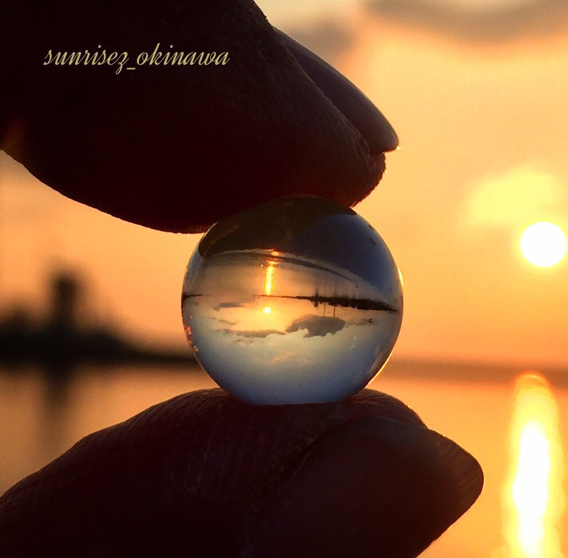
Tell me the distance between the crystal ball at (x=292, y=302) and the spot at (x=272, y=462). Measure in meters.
0.011 meters

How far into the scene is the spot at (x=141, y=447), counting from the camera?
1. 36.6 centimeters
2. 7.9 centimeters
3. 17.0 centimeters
2

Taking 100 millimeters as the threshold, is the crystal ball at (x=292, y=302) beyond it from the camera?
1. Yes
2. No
2

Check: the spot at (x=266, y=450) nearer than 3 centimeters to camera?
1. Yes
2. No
2

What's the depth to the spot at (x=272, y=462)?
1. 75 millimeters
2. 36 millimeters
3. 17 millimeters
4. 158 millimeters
1

